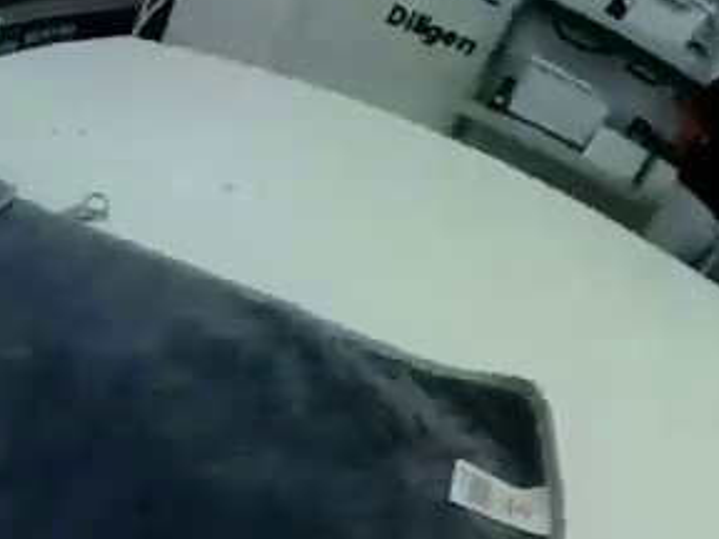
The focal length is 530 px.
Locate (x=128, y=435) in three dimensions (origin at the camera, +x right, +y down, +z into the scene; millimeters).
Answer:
(-102, 63, 205)

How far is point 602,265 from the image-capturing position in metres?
0.637

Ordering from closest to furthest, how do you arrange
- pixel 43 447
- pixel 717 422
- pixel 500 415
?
1. pixel 43 447
2. pixel 500 415
3. pixel 717 422

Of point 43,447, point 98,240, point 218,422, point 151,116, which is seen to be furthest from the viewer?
point 151,116

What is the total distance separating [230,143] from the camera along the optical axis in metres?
0.568

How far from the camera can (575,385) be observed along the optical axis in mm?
357

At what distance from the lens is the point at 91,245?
1.049 ft

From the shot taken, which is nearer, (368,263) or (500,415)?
(500,415)

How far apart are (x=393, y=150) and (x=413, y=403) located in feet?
1.735

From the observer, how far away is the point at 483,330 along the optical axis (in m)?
0.378

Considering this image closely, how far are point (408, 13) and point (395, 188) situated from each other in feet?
7.143

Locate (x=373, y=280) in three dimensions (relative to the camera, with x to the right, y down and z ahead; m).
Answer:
(0.010, 0.008, 0.393)

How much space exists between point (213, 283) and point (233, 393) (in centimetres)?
9.5

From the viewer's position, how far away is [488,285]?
0.451 metres

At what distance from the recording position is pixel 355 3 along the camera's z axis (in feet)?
7.961

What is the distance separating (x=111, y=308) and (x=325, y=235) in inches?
7.87

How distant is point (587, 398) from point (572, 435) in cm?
5.6

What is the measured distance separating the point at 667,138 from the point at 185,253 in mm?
2545

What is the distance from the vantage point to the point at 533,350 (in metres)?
0.379

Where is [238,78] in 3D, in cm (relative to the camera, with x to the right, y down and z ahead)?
(-22.0, -34.1, 87.1)

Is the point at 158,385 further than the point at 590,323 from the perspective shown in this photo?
No

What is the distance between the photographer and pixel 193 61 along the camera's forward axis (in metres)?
0.938

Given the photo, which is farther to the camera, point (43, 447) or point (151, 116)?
point (151, 116)
